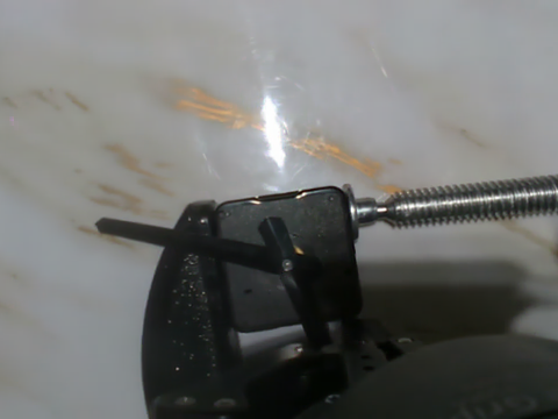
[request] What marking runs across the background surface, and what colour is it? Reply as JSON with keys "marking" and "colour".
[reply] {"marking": "marble-like streaks", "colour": "orange-brown"}
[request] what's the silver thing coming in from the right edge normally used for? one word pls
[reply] Fastening
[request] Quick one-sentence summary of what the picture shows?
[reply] A black square box that looks like a clock movement, with dark pointer-like strips on it, sits by black gripper parts and a silver threaded rod over a pale, glossy surface.
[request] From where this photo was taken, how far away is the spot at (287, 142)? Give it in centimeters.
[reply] The range from the camera to the spot at (287, 142) is 23.9 centimeters.
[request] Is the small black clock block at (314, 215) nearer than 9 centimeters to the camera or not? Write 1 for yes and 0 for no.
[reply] 0
